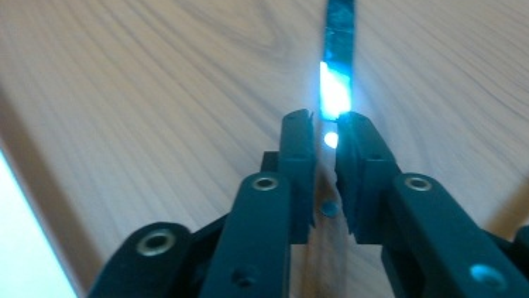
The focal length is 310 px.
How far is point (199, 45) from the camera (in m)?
0.154
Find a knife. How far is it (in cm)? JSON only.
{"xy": [335, 64], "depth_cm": 14.8}
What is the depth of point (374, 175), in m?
0.077
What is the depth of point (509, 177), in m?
0.129
